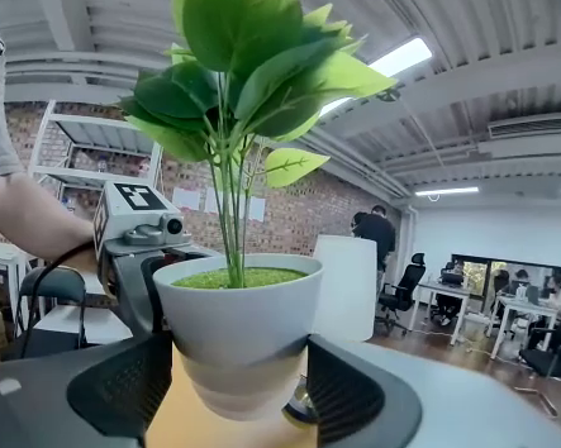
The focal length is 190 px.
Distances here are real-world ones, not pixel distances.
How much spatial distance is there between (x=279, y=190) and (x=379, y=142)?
2.08 meters

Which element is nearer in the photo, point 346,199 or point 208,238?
point 208,238

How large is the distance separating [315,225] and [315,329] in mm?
2890

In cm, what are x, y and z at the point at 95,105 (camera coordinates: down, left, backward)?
(-145.4, 199.0, -139.0)

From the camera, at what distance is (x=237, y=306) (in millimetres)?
75

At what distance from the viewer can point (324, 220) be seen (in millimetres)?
3273

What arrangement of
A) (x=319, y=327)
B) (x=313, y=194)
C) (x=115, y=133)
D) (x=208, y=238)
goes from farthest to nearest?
(x=313, y=194)
(x=208, y=238)
(x=115, y=133)
(x=319, y=327)

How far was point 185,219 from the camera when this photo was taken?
2011 mm

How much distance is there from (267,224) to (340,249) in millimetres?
2310

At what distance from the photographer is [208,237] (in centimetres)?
215.8

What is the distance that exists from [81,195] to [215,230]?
1583 mm

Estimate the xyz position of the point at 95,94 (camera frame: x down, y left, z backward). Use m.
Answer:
(-1.623, 2.018, -1.375)

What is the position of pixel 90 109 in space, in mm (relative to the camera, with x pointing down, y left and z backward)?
(-1404, 2035, -1359)

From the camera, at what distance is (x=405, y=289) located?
8.398 ft

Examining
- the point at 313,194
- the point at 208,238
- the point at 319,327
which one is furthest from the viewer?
the point at 313,194

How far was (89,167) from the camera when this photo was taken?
4.569ft

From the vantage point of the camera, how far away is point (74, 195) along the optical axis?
1.29 m

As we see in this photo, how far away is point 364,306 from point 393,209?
5.38 m

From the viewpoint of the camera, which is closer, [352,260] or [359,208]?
[352,260]

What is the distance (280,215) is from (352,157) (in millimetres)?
1666

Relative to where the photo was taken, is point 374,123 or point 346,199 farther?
point 346,199

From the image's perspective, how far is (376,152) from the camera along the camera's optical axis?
358.9cm

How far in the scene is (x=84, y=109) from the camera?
51.62 inches
